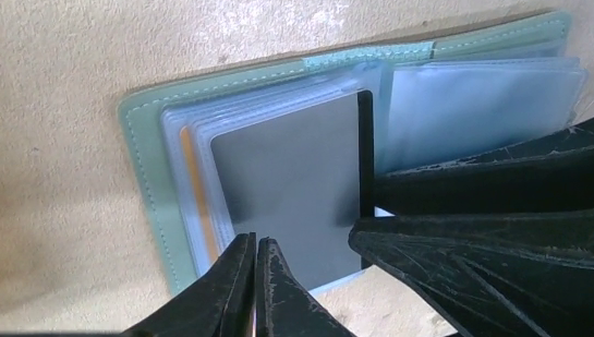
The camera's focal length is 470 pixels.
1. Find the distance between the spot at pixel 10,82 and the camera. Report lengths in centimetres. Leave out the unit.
12.2
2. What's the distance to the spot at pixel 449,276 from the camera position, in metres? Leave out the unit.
0.158
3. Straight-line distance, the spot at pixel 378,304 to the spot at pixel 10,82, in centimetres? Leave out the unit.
19.8
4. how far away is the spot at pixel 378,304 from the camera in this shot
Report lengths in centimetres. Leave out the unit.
24.9
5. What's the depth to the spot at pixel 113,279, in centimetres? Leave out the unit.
17.5
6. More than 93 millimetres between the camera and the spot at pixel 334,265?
yes
